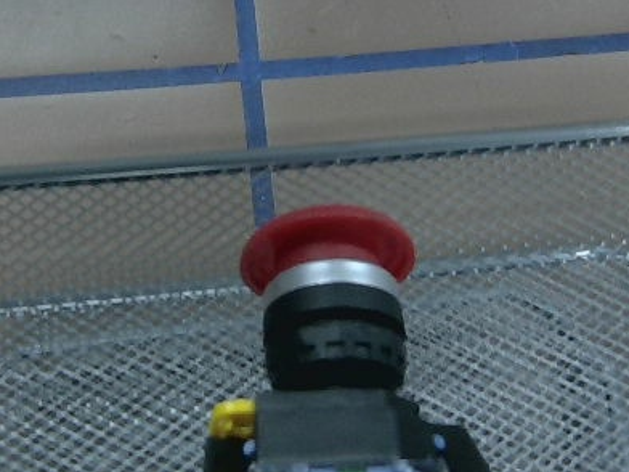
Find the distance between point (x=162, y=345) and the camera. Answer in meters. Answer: Point (x=162, y=345) lies at roughly 0.328 m from the camera.
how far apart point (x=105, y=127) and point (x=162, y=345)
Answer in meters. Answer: Straight-line distance, point (x=105, y=127) to point (x=162, y=345): 0.110 m.
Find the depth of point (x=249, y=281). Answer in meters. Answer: The depth of point (x=249, y=281) is 0.177 m.
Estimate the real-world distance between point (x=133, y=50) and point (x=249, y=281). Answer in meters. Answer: The distance from point (x=133, y=50) to point (x=249, y=281) is 0.224 m.
